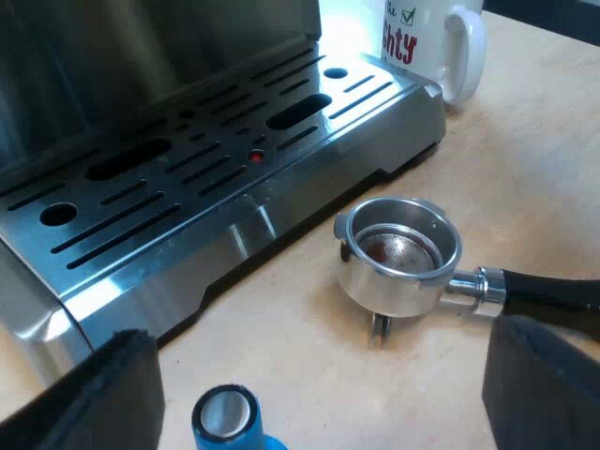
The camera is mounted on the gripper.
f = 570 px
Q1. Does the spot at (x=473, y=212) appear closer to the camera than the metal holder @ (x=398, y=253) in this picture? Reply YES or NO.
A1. NO

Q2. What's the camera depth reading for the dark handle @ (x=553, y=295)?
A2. 29.6 cm

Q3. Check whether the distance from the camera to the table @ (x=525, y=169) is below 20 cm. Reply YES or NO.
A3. NO

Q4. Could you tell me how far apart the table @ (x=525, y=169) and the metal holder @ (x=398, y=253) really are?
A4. 18.4 cm

